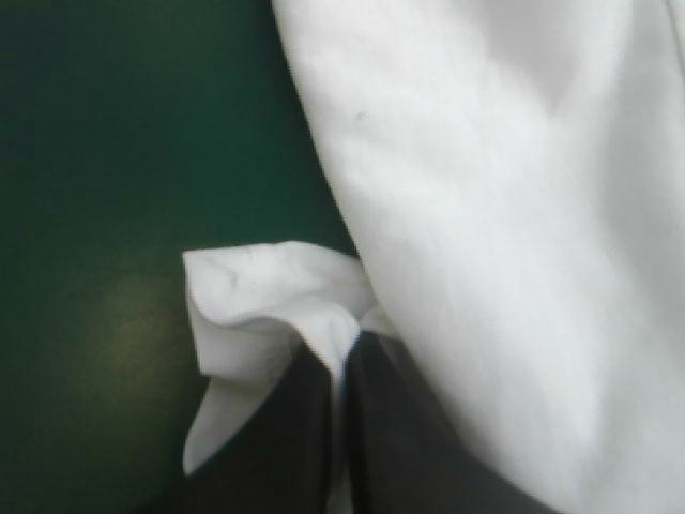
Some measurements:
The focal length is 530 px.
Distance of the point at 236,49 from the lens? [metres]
It's about 0.125 metres away.
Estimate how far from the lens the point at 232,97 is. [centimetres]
Maybe 12.4 centimetres.
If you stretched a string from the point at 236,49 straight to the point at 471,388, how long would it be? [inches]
Around 3.7 inches, point to point.
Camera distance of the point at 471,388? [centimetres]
It's about 11.4 centimetres away.
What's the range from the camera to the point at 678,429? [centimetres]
The point at 678,429 sits about 11.5 centimetres away.
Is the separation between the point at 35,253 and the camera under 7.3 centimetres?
No
